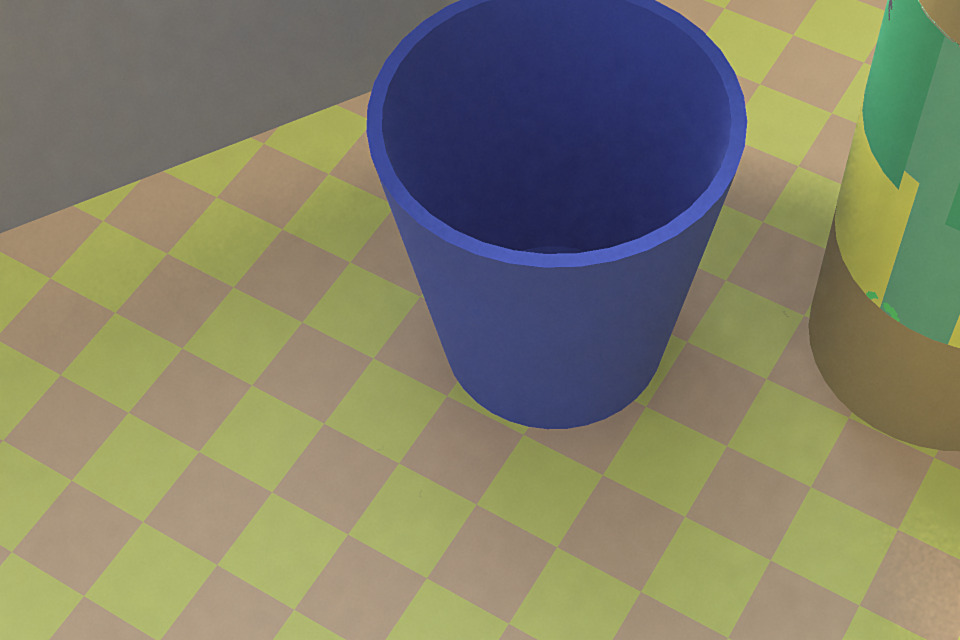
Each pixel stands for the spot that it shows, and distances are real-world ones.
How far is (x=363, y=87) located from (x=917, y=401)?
164 mm

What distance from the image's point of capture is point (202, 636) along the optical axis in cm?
32.3

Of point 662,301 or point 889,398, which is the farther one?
point 889,398

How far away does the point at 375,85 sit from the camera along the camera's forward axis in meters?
0.304

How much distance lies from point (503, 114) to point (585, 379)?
6.1 cm

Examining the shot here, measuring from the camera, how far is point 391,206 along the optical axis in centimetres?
29.7

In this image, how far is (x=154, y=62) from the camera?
14.36 inches

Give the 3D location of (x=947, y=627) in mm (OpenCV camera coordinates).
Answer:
(96, 63, 318)

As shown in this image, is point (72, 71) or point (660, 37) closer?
point (660, 37)

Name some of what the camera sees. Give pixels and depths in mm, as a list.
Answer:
- cup [556, 176]: 355 mm

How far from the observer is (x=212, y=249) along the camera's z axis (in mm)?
379

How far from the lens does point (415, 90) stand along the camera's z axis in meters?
0.316

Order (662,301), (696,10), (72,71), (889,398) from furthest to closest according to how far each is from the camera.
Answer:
(696,10) → (72,71) → (889,398) → (662,301)

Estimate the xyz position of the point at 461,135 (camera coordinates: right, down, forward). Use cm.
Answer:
(-0.4, -4.0, 33.6)

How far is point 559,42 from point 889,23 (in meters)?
0.076

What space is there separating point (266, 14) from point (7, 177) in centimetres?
7.3

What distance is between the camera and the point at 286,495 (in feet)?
1.118

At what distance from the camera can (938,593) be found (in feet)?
1.059
